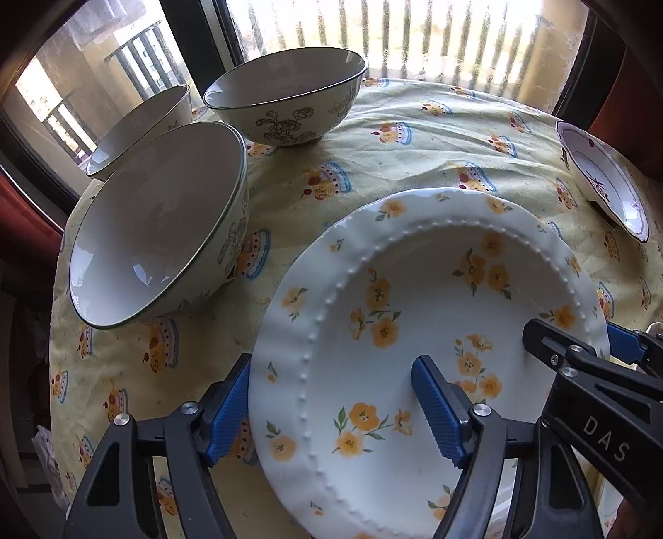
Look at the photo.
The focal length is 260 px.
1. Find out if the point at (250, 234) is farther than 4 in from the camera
Yes
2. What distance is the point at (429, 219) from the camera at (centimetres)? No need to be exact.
Around 11 cm
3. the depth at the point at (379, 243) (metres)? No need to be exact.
Around 0.11 m
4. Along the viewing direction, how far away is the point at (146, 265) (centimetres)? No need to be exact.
Around 13 cm
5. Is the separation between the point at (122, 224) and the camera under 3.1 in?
No
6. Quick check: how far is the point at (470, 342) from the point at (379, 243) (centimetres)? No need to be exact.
Around 7 cm
